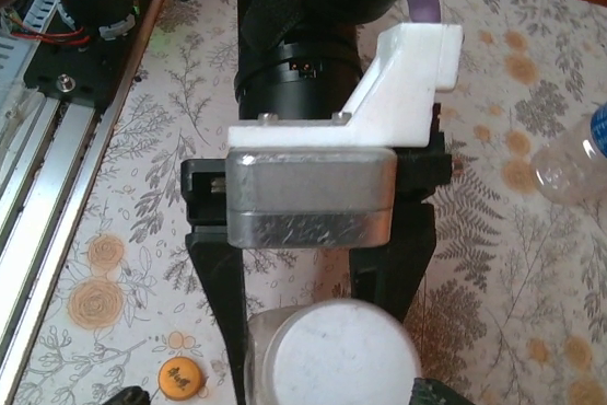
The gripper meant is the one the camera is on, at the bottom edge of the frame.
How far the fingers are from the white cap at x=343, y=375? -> My estimate: 17 mm.
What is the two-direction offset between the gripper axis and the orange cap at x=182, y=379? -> Go 66 mm left and 136 mm down.
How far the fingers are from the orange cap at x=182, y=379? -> My estimate: 216 mm.
